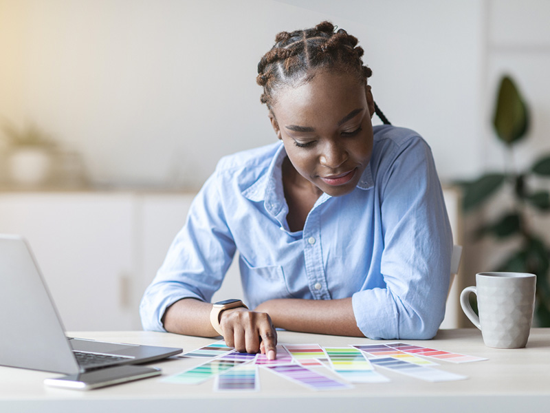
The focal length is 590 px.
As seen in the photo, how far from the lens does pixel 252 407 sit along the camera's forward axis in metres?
0.67

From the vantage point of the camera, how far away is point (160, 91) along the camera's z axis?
306cm

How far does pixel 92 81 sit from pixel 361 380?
8.80ft

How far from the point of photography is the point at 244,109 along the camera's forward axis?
10.0ft

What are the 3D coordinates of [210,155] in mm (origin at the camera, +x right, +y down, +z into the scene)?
(-334, -266, 3059)

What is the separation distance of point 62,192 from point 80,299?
0.50 m

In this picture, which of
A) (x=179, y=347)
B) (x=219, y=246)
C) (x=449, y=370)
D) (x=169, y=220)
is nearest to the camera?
(x=449, y=370)

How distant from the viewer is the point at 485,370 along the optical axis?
81 centimetres

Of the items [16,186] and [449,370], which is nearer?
[449,370]

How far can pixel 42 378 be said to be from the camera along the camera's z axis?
2.54 feet

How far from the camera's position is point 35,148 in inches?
117

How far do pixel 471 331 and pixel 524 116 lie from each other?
204 centimetres

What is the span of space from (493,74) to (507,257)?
3.12 ft

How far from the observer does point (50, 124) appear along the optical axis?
3.07 m

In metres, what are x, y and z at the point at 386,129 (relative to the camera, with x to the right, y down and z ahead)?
(0.26, -0.18, 1.37)

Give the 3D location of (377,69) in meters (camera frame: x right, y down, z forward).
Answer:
(0.52, -0.69, 2.96)

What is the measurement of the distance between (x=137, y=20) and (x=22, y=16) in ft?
1.98

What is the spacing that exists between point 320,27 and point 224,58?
1880mm

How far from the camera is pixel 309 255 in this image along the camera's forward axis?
1.32 metres

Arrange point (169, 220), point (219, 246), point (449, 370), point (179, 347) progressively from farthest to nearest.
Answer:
1. point (169, 220)
2. point (219, 246)
3. point (179, 347)
4. point (449, 370)

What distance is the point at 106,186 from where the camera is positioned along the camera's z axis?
120 inches

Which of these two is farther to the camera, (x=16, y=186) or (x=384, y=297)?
(x=16, y=186)
